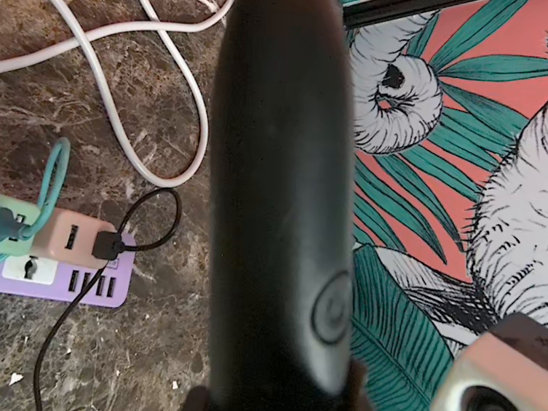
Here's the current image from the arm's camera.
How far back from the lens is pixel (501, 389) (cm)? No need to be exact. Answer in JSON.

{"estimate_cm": 16}

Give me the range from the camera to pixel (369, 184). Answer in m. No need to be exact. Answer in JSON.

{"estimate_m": 0.80}

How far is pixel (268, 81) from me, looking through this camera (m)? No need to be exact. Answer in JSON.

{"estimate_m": 0.07}

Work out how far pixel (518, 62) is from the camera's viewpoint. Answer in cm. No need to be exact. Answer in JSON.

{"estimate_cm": 69}

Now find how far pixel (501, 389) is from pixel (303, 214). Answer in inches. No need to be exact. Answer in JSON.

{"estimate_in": 5}

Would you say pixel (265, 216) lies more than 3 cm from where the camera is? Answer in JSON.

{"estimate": true}

